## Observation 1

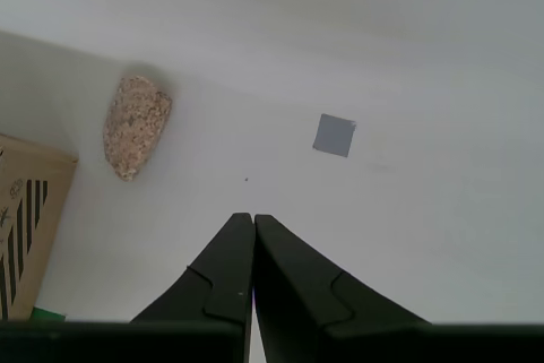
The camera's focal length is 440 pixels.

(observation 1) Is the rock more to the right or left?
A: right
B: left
B
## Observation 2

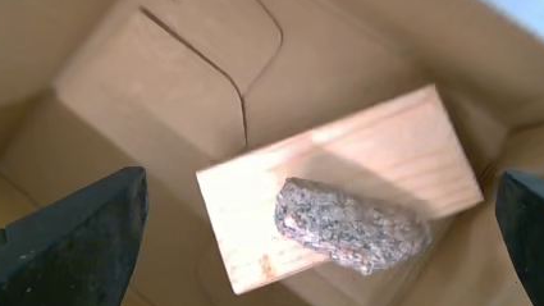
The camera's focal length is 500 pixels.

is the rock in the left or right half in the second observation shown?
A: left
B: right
B
